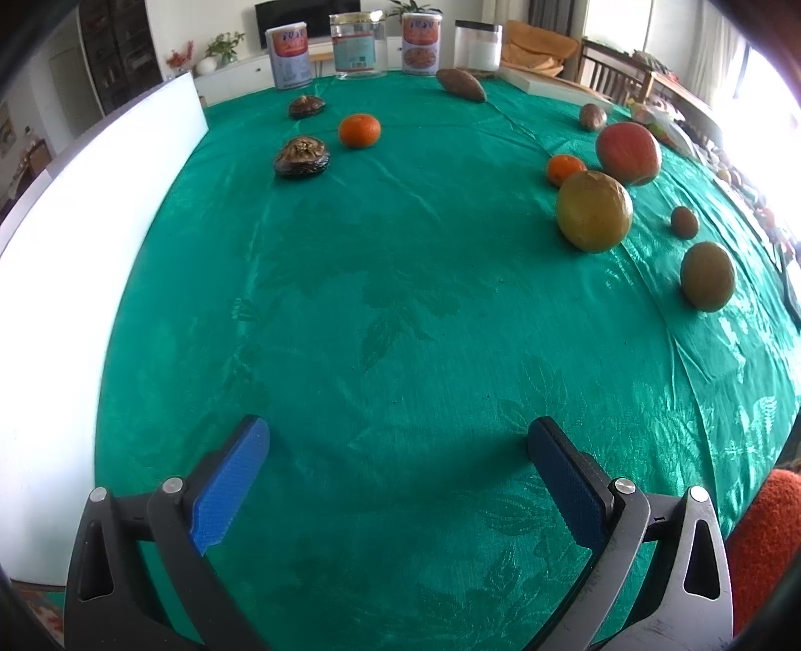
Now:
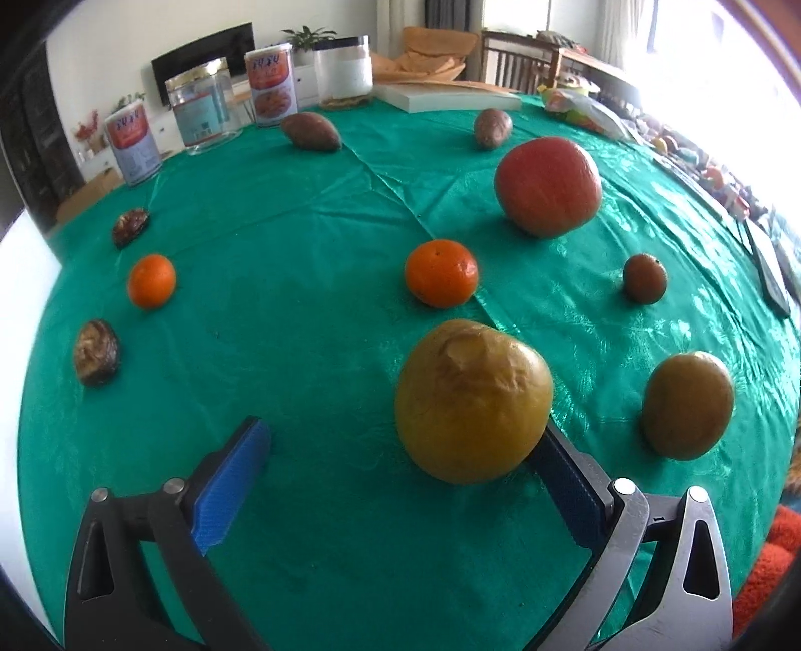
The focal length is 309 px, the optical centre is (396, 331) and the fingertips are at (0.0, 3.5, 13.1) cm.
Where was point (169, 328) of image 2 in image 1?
[377, 160]
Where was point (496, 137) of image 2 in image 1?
[595, 124]
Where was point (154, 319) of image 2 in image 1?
[359, 154]
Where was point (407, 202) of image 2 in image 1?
[539, 142]
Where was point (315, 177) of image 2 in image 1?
[470, 113]
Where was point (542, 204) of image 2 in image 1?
[625, 157]
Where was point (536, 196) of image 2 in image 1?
[622, 152]
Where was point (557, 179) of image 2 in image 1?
[635, 145]
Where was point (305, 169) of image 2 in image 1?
[461, 107]
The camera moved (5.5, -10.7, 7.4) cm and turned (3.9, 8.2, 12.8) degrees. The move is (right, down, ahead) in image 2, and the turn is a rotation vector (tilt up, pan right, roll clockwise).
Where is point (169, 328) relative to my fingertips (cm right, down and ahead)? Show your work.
Match in image 1: (377, 160)
Lens distortion: too large to triangulate
Estimated depth ≈ 14.1 cm
Right of the camera ≈ -12.9 cm
Down from the camera ≈ -0.2 cm
Offset = (right, down, depth) − fingertips = (-12.9, -0.2, 14.1) − (0.0, 3.5, 13.1) = (-12.9, -3.7, 1.0) cm
Between the fingers? no
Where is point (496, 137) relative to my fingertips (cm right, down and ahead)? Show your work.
Match in image 1: (595, 124)
Lens distortion: too large to triangulate
Estimated depth ≈ 24.2 cm
Right of the camera ≈ 9.6 cm
Down from the camera ≈ -18.5 cm
Offset = (right, down, depth) − fingertips = (9.6, -18.5, 24.2) − (0.0, 3.5, 13.1) = (9.6, -22.0, 11.1) cm
Between the fingers? no
